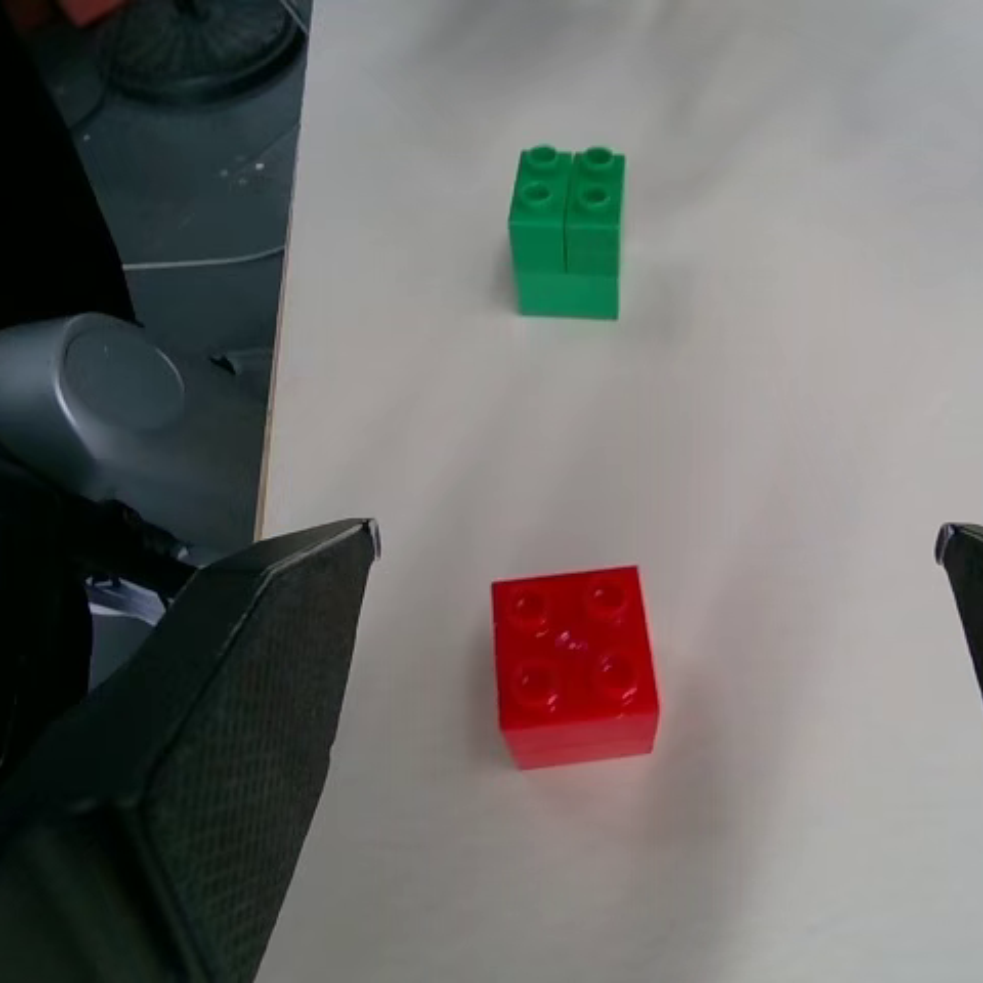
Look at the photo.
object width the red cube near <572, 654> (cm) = 3.0
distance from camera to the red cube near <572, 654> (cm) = 15.7
